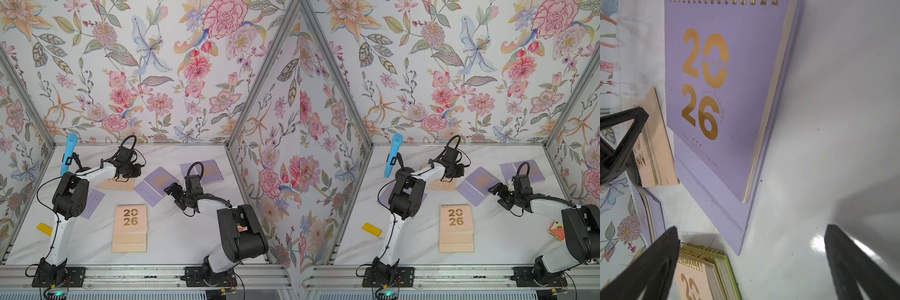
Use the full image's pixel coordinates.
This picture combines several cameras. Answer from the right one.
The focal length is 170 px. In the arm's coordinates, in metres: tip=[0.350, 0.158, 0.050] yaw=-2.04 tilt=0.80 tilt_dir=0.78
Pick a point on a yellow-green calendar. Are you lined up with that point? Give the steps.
Yellow-green calendar: pixel (730, 275)
Where the gripper would land if lowered vertically: (789, 208)
Error right in the image ≈ -0.069 m
Error up in the image ≈ -0.111 m
Image right, in the arm's axes = (cos(yaw), sin(yaw)) = (cos(-2.04), sin(-2.04)) = (-0.452, -0.892)
Image up, in the arm's axes = (-sin(yaw), cos(yaw)) = (0.892, -0.452)
Move = error right × image right + error up × image up = -0.069 × (-0.452, -0.892) + (-0.111) × (0.892, -0.452) = (-0.068, 0.112) m
Target = tip + move = (0.350, 0.158) + (-0.068, 0.112) = (0.282, 0.270) m
Distance to move = √((-0.068)² + 0.112²) = 0.131 m
Lined up (within 0.02 m)? 0.131 ≥ 0.02, so no
